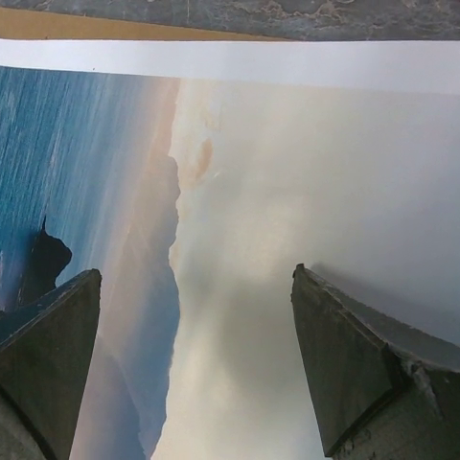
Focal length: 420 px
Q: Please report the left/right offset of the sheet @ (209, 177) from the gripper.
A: The lateral shift required before the jaws line up with the sheet @ (209, 177) is 0.2 in to the right.
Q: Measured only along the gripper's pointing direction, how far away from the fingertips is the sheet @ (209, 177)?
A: The forward offset of the sheet @ (209, 177) from the gripper's fingertips along the approach axis is 1.8 in.
